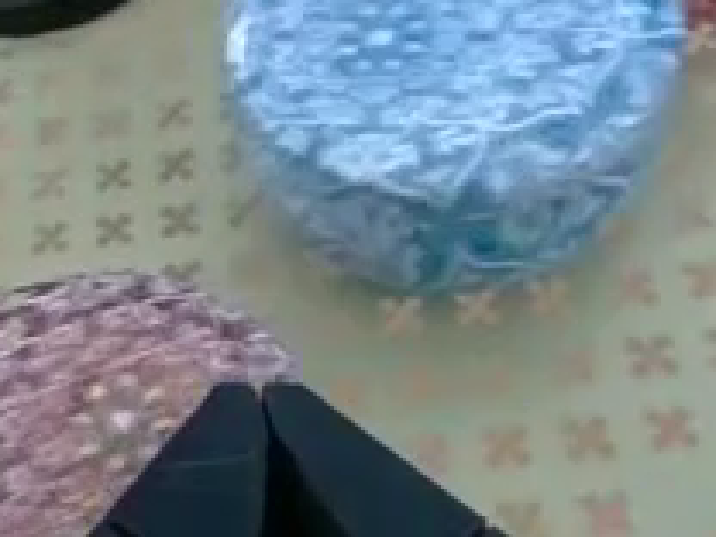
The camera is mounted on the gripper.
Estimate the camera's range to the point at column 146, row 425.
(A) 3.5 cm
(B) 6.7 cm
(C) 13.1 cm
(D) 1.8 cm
(C)
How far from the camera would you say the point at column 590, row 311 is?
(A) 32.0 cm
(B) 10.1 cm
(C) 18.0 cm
(C)
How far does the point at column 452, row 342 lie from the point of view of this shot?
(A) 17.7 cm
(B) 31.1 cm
(A)
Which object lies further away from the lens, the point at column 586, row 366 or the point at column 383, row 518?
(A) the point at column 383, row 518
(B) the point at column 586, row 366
(B)
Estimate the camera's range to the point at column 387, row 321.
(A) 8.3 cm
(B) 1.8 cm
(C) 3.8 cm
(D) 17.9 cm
(D)
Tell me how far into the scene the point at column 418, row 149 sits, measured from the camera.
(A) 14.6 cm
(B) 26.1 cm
(A)
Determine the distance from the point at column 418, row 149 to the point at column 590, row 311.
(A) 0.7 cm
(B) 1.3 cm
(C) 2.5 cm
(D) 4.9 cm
(D)
